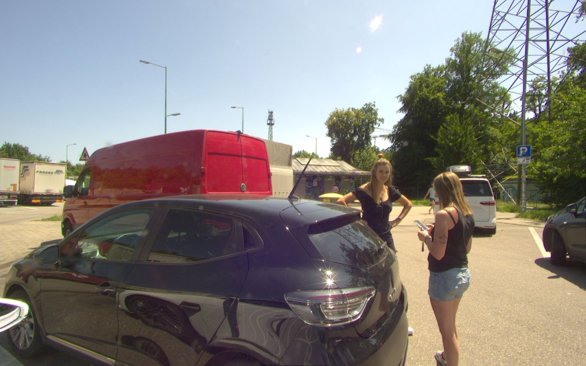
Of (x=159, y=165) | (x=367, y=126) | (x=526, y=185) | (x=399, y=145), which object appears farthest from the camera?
(x=367, y=126)

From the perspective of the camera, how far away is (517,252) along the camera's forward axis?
23.9 ft

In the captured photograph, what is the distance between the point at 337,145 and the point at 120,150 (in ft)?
195

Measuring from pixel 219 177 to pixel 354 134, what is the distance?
2417 inches

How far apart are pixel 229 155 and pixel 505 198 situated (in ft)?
141

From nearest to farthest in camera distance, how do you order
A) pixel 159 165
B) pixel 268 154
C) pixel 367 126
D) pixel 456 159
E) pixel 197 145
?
pixel 197 145 → pixel 159 165 → pixel 268 154 → pixel 456 159 → pixel 367 126

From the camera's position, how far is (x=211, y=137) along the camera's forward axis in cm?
508

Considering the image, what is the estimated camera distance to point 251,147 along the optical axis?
5813 millimetres

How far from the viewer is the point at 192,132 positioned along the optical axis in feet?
16.9

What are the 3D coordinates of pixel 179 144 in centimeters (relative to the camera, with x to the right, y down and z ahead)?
(-202, -75, 530)

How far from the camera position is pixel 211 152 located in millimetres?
5060

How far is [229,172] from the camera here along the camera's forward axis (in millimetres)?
5308

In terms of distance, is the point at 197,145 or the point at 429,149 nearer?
the point at 197,145

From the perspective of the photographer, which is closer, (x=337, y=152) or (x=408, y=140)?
(x=408, y=140)

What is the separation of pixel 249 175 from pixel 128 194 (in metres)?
2.63

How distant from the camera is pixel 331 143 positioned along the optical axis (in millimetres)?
64366

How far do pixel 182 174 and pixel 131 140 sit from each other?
218cm

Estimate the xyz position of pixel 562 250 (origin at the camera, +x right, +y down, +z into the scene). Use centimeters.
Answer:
(508, 112, 567)

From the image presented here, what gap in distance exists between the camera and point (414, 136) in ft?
162

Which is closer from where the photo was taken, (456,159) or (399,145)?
(456,159)

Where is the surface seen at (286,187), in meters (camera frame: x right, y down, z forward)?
(-0.21, -0.05, 9.29)

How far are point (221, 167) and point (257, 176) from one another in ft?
2.93

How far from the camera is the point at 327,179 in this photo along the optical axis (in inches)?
1175
